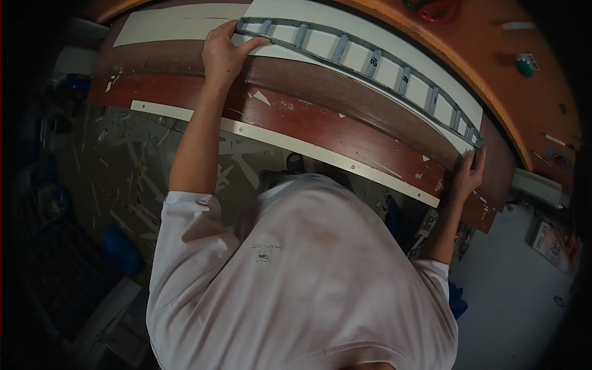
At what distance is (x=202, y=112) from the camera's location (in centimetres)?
25.0

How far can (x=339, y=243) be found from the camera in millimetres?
232

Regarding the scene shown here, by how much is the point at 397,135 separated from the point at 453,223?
9.82 inches

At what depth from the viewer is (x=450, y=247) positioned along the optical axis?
0.325m

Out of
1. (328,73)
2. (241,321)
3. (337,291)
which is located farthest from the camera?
(328,73)

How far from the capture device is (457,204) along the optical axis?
328mm

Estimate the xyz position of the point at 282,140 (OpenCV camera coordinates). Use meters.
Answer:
(-0.031, -0.096, 0.331)

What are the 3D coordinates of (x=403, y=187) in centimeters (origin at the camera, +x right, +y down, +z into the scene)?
(21.9, -1.4, 35.7)

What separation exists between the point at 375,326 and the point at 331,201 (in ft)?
0.724

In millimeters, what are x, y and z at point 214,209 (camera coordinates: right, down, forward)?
(-138, 25, 284)

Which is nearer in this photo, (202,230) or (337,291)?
(337,291)

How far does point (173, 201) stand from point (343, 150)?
31.5 centimetres

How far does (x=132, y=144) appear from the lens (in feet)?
3.908

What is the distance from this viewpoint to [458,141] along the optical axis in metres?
0.313

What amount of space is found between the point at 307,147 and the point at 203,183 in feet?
0.625

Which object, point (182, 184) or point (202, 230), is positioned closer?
point (202, 230)

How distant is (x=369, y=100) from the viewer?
301 mm

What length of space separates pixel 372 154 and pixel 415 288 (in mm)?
265

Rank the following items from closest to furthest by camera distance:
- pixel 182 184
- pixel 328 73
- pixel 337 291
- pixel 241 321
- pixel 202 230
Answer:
1. pixel 241 321
2. pixel 337 291
3. pixel 202 230
4. pixel 182 184
5. pixel 328 73

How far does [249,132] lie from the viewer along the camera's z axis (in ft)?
1.059

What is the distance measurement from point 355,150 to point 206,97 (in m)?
0.290

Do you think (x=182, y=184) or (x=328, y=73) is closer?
(x=182, y=184)

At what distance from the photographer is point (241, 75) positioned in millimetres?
304
